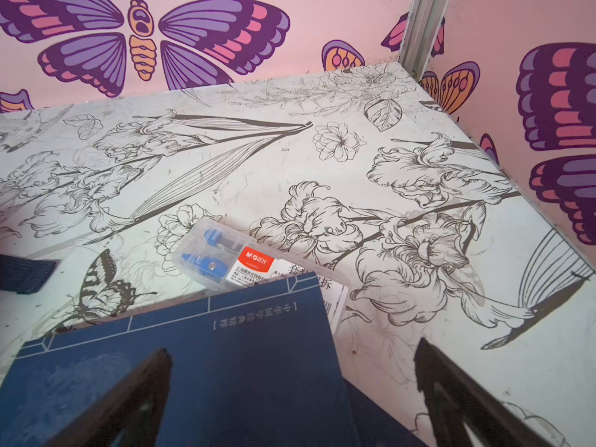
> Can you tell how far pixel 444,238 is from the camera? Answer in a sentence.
The camera is 0.204 meters from pixel 444,238.
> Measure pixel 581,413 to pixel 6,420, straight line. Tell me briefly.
Around 0.301 meters, point to point.
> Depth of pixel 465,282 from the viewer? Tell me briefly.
Close to 0.183 meters.
